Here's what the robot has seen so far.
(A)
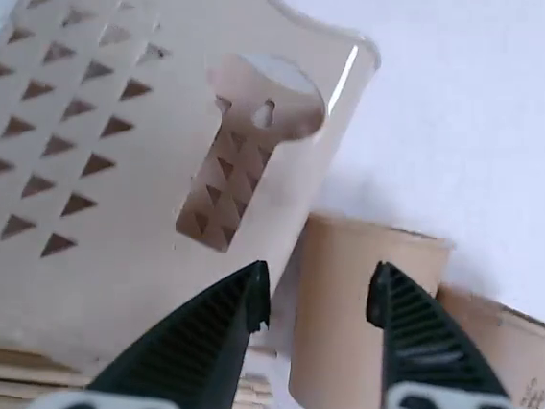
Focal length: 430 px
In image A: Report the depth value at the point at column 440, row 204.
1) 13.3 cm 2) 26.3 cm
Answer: 2
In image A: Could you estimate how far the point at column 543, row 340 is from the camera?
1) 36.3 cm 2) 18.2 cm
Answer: 2
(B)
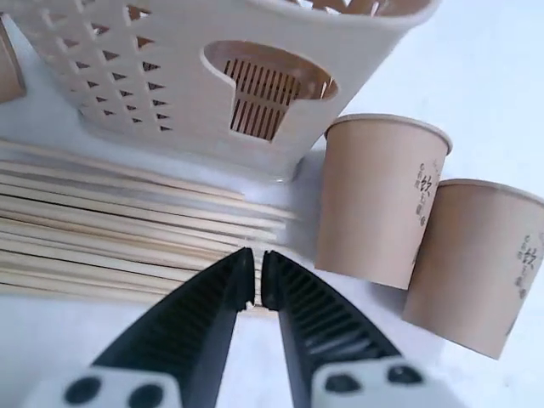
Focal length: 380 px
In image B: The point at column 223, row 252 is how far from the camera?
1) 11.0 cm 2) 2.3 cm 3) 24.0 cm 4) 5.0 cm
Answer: 3
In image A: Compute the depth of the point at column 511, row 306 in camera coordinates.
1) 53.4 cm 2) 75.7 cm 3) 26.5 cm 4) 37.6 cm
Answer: 3
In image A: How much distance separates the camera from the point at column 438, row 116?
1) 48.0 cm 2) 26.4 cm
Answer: 2
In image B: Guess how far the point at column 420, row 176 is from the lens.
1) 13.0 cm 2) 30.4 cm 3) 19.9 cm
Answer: 3
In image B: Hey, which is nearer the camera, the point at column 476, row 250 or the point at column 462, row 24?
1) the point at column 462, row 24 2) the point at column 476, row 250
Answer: 2
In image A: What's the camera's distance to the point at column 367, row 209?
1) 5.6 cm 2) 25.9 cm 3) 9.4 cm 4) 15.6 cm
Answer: 2
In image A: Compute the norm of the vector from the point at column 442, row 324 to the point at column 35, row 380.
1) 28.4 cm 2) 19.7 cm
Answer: 2
